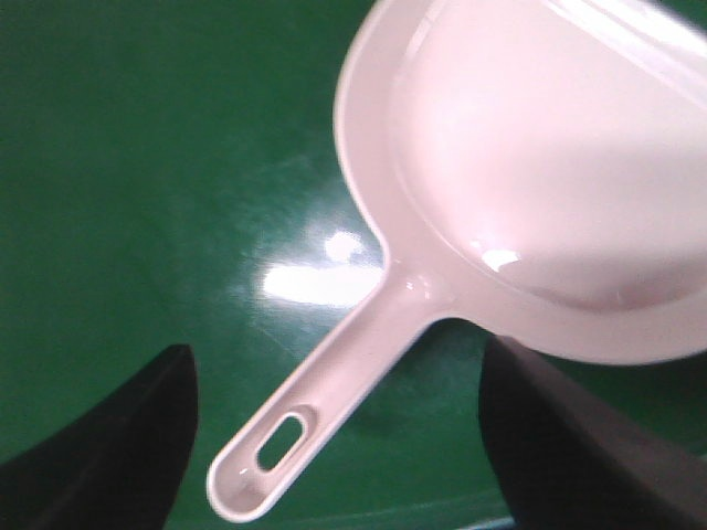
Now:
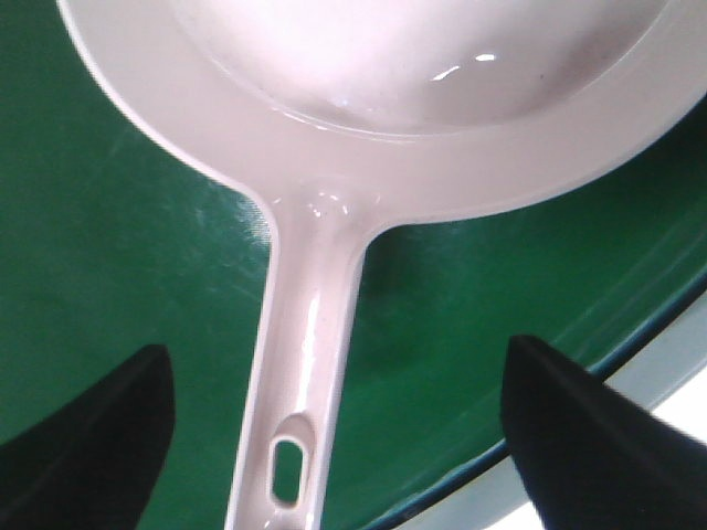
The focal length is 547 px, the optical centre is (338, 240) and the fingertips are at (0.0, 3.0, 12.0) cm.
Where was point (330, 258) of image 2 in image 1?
[400, 316]
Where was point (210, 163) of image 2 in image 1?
[371, 212]
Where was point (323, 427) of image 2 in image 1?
[327, 429]
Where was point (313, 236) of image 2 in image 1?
[398, 297]
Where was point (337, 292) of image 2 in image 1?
[394, 339]
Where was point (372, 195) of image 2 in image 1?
[450, 295]
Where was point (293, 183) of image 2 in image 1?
[411, 259]
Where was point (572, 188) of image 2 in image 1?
[582, 360]
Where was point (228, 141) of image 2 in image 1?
[383, 207]
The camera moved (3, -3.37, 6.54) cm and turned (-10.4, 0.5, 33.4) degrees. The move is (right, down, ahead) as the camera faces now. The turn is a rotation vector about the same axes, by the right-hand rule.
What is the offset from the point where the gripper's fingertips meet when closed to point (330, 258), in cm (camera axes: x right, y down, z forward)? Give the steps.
In image 1: (400, 316)
Lens distortion: small
With the camera's turn undone = (400, 316) rotated by (10.4, -0.5, -33.4) degrees = (399, 177)
Disparity in y = 177 − 258 = -81 px
Pixels from centre = 177 − 240 = -63 px
Depth = (focal length × move down − pixels from centre × move ahead) / disparity = (547 × (-3.37) − (-63) × 6.54) / (-81) = (-1843.39 − (-412.02)) / (-81) = -1431.37 / (-81) = 17.7 cm
Right of the camera = (x − centre x) × depth / focal length = (330 − 338) × 17.7 / 547 = -0.3 cm
Down from the camera = (y − centre y) × depth / focal length = (258 − 240) × 17.7 / 547 = 0.6 cm
Offset = (right, down, depth) − fingertips = (-0.3, 0.6, 17.7) − (0.0, 3.0, 12.0) = (-0.3, -2.4, 5.7) cm
Between the fingers? no
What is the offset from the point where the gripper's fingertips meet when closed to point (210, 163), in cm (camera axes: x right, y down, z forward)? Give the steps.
In image 1: (371, 212)
Lens distortion: small
With the camera's turn undone = (371, 212) rotated by (10.4, -0.5, -33.4) degrees = (317, 103)
Disparity in x = 317 − 210 = 107 px
Pixels from centre = 317 − 338 = -21 px
Depth = (focal length × move right − pixels from centre × move ahead) / disparity = (547 × 3 − (-21) × 6.54) / 107 = (1641 − (-137.34)) / 107 = 1778.34 / 107 = 16.6 cm
Right of the camera = (x − centre x) × depth / focal length = (210 − 338) × 16.6 / 547 = -3.9 cm
Down from the camera = (y − centre y) × depth / focal length = (163 − 240) × 16.6 / 547 = -2.3 cm
Offset = (right, down, depth) − fingertips = (-3.9, -2.3, 16.6) − (0.0, 3.0, 12.0) = (-3.9, -5.3, 4.6) cm
Between the fingers? no
